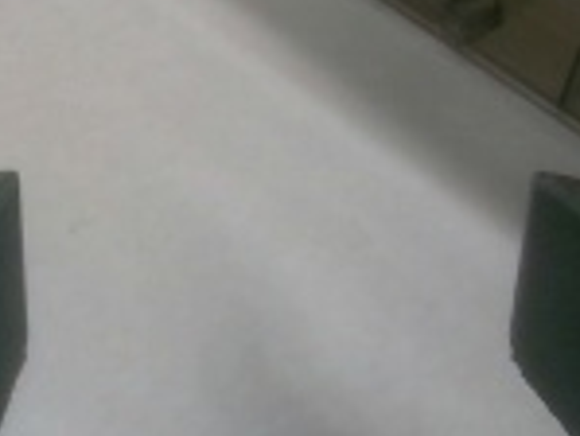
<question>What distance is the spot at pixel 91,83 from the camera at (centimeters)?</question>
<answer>It's 20 centimeters away.</answer>
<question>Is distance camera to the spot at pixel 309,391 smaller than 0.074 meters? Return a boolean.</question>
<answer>false</answer>
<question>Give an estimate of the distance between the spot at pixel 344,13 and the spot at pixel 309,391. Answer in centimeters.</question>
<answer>Best guess: 10 centimeters.</answer>
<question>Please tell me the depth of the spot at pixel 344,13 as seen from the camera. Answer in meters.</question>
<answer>Close to 0.21 meters.</answer>
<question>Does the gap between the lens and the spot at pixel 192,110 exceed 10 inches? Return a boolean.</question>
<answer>false</answer>
